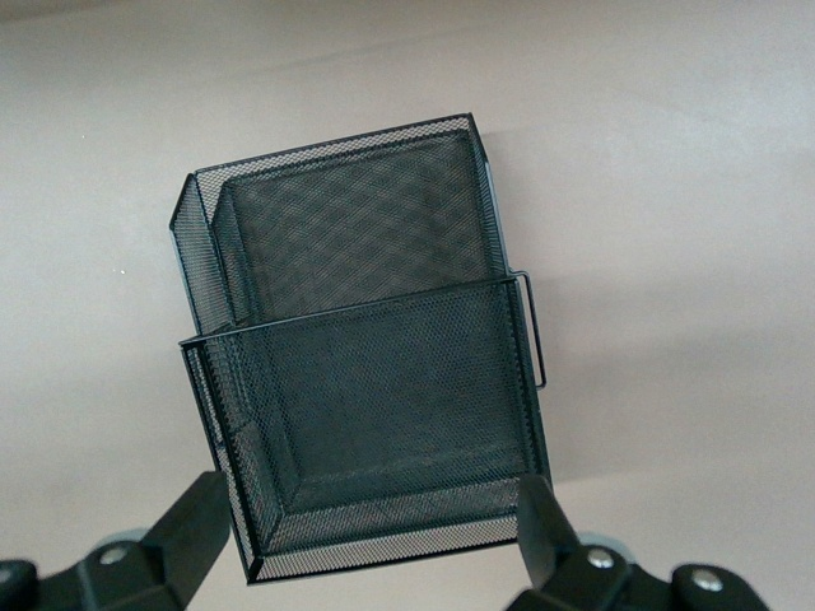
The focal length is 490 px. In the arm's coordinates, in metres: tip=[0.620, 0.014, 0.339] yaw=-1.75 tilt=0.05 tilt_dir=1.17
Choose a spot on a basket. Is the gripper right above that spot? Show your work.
Basket: at (358, 359)
Spot straight below the gripper: (411, 331)
Error right in the picture ≈ -0.056 m
Error up in the picture ≈ -0.029 m
Picture right, in the arm's axes = (cos(yaw), sin(yaw)) = (cos(-1.75), sin(-1.75)) = (-0.178, -0.984)
Picture up, in the arm's axes = (-sin(yaw), cos(yaw)) = (0.984, -0.178)
Move = error right × picture right + error up × picture up = -0.056 × (-0.178, -0.984) + (-0.029) × (0.984, -0.178) = (-0.019, 0.060) m
Goal = tip + move = (0.620, 0.014) + (-0.019, 0.060) = (0.601, 0.074) m
Distance to move = √((-0.019)² + 0.060²) = 0.063 m
Lined up (within 0.02 m)? 0.063 ≥ 0.02, so no
